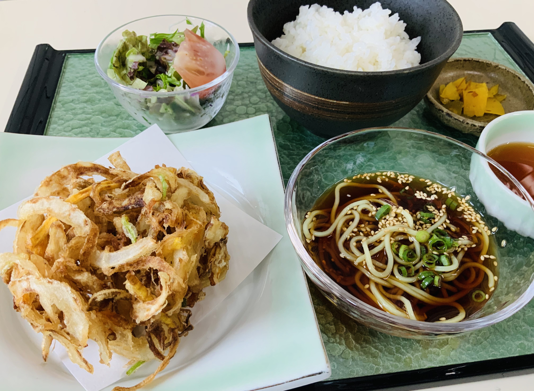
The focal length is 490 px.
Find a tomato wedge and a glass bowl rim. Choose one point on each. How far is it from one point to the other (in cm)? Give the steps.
Tomato wedge: pixel (198, 61), depth ≈ 33.9 cm
Glass bowl rim: pixel (168, 93), depth ≈ 32.5 cm
Offset across the image ≈ 3.1 cm
Depth offset = 33.9 - 32.5 = 1.4 cm
Distance = √(offset across the image² + depth offset²) = √(3.1² + 1.4²) = 3.4 cm
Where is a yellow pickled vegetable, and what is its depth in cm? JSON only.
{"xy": [471, 98], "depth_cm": 34.7}
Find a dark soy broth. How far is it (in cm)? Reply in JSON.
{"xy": [414, 205], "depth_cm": 29.2}
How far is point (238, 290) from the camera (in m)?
0.274
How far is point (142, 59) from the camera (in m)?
0.357
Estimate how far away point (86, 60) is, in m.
0.413
